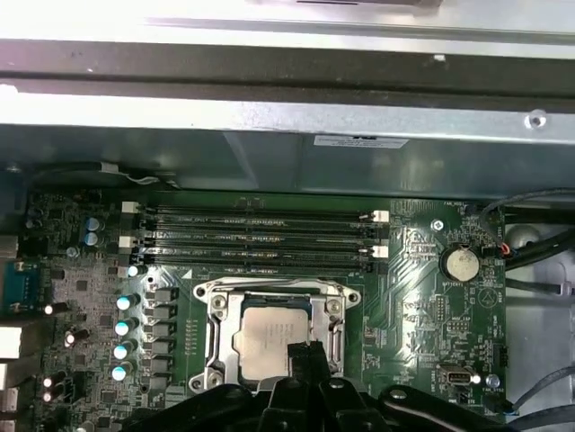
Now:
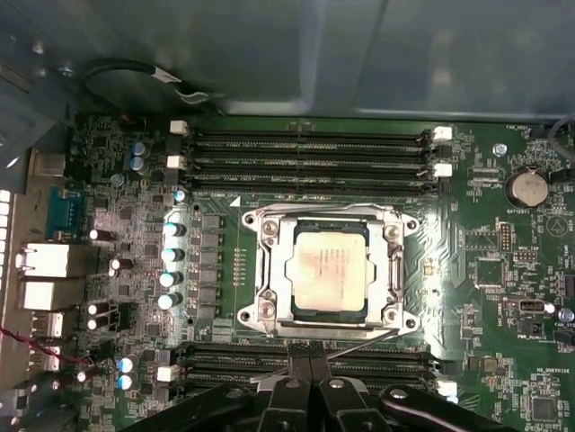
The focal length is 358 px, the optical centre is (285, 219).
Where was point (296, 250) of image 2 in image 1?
[243, 324]
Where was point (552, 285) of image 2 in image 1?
[481, 353]
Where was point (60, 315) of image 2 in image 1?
[15, 390]
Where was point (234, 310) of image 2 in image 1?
[186, 378]
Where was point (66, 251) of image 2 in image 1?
[18, 334]
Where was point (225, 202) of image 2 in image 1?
[178, 275]
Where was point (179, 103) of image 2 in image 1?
[131, 182]
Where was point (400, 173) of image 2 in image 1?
[343, 248]
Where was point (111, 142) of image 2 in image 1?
[67, 214]
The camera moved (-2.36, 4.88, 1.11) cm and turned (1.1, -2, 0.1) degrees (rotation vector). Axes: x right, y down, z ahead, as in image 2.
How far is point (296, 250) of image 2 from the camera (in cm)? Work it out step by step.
Match in image 1: (243, 324)
Lens distortion: small
Without the rotation = (243, 324) rotated by (-1.1, 2, -0.1) degrees = (256, 331)
Shift in y = 331 - 250 = 81 px
Pixels from centre = 331 - 219 = 112 px
Depth = (focal length × move down - pixels from centre × move ahead) / shift = (358 × 4.88 - 112 × 1.11) / 81 = (1747.04 - 124.32) / 81 = 1622.72 / 81 = 20.0 cm
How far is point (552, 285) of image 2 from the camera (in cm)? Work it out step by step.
Match in image 1: (481, 353)
Lens distortion: small
Without the rotation = (481, 353) rotated by (-1.1, 2, -0.1) degrees = (499, 363)
Shift in y = 363 - 285 = 78 px
Pixels from centre = 363 - 219 = 144 px
Depth = (focal length × move down - pixels from centre × move ahead) / shift = (358 × 4.88 - 144 × 1.11) / 78 = (1747.04 - 159.84) / 78 = 1587.2 / 78 = 20.3 cm
